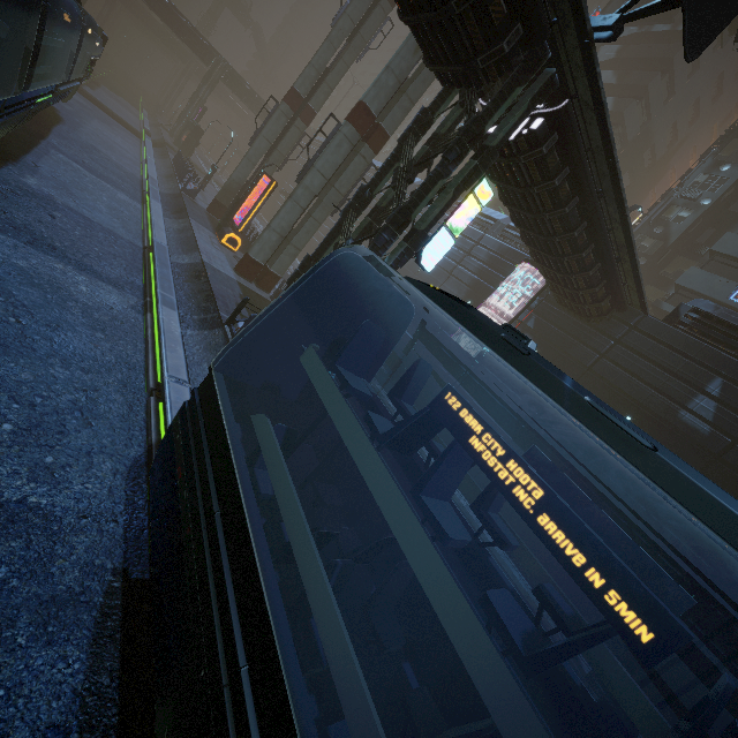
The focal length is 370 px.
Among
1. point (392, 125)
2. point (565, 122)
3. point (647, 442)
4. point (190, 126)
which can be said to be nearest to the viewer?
point (647, 442)

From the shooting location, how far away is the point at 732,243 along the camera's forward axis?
24906mm

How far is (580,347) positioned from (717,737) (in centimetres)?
1503

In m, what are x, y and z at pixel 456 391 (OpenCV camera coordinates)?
(0.69, 0.18, 2.92)

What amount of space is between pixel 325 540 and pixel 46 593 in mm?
3968

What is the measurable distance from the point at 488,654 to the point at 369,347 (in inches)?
128

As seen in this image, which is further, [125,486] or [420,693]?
[125,486]

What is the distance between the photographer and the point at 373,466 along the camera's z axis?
3.21 metres

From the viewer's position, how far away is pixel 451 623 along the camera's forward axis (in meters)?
2.36

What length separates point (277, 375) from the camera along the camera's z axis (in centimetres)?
590

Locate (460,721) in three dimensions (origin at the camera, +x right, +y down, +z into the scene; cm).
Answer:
(102, 391, 410)

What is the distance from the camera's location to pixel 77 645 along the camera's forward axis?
15.2ft

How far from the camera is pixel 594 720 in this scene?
291cm

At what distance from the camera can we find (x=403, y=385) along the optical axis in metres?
5.34

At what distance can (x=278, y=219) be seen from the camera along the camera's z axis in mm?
18500

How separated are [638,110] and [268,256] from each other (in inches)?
1677

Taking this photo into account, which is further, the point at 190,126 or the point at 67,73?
the point at 190,126

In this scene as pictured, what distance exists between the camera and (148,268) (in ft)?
47.2

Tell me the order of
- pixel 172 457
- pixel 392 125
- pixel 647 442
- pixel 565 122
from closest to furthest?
pixel 647 442
pixel 172 457
pixel 565 122
pixel 392 125

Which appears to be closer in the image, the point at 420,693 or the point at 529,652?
the point at 529,652

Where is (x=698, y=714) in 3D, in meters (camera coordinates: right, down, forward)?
(2.34, 2.45, 2.62)

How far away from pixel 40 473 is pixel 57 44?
1511 centimetres

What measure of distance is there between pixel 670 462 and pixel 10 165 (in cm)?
2044
